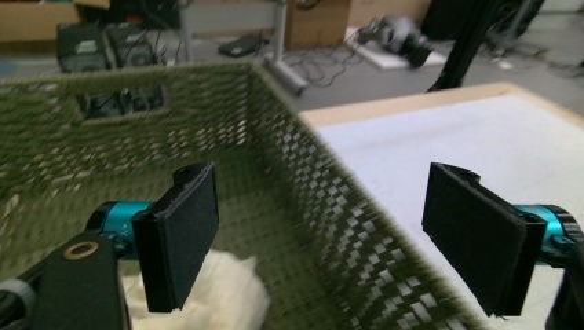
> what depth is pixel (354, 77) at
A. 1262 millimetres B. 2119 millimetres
B. 2119 millimetres
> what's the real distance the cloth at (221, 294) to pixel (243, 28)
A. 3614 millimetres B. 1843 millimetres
B. 1843 millimetres
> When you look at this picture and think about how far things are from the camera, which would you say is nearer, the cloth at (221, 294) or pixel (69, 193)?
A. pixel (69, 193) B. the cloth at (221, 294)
B. the cloth at (221, 294)
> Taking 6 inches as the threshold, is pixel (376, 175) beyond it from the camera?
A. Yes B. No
A. Yes
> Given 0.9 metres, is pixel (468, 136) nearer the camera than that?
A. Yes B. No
A. Yes
